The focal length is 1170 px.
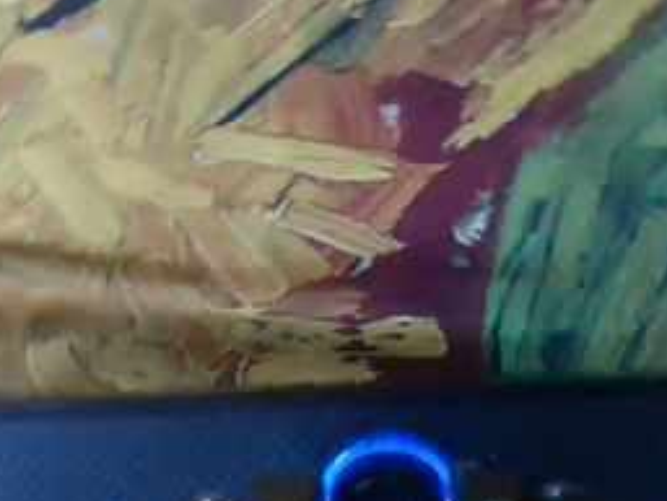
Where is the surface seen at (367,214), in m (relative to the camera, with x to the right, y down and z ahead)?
(0.009, -0.010, 0.328)

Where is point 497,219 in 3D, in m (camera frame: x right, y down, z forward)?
(0.046, -0.009, 0.326)

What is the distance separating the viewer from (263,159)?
0.33m

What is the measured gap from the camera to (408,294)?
0.33 metres

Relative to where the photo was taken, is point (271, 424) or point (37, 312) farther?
point (37, 312)

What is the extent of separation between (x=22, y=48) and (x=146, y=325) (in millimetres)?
88

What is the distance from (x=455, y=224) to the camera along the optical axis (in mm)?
326

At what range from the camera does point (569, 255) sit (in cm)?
32.3

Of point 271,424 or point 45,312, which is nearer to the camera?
point 271,424

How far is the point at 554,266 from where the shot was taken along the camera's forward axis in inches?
12.72

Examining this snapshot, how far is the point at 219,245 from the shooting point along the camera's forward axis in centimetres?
33.1

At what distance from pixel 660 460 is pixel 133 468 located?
0.386 ft

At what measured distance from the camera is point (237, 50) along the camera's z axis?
0.34m

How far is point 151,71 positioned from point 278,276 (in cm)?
7.0

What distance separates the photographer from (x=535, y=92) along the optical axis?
12.90 inches

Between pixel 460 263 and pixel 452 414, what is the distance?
85 millimetres

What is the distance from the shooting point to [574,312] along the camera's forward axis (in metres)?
0.32

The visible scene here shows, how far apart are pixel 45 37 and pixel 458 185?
12.6 cm

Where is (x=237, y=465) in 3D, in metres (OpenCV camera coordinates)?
(-0.021, 0.048, 0.271)

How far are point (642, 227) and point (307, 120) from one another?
0.10 meters

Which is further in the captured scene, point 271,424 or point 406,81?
point 406,81
